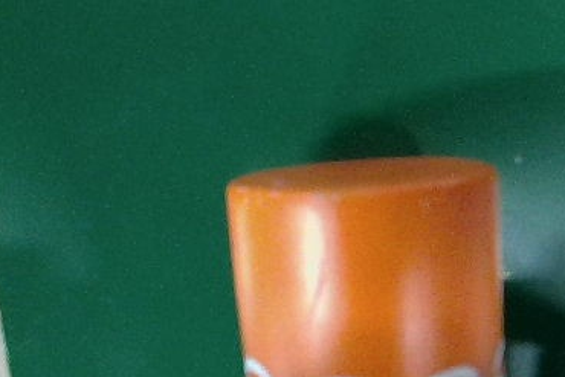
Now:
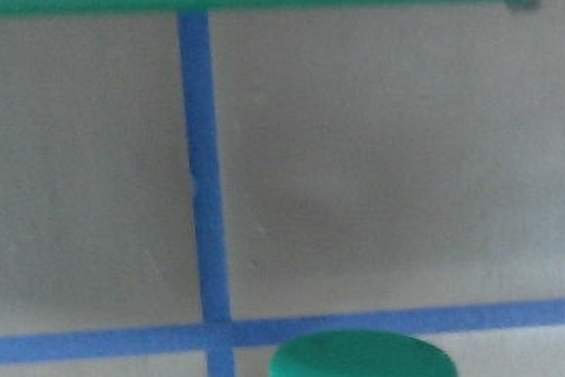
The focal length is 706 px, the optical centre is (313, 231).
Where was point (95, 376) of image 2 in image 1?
out of view
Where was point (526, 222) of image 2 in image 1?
out of view
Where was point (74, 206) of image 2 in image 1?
out of view
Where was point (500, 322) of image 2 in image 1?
out of view
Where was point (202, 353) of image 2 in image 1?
out of view
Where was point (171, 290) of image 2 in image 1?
out of view
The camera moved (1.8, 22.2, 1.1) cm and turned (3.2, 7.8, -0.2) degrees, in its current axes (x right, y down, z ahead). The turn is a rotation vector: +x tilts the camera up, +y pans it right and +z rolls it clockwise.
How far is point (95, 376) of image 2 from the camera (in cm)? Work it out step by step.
Same point in image 1: out of view, so can't triangulate
Estimated depth ≈ 24.5 cm
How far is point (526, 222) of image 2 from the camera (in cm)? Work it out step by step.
Same point in image 1: out of view, so can't triangulate
Estimated depth ≈ 25.4 cm
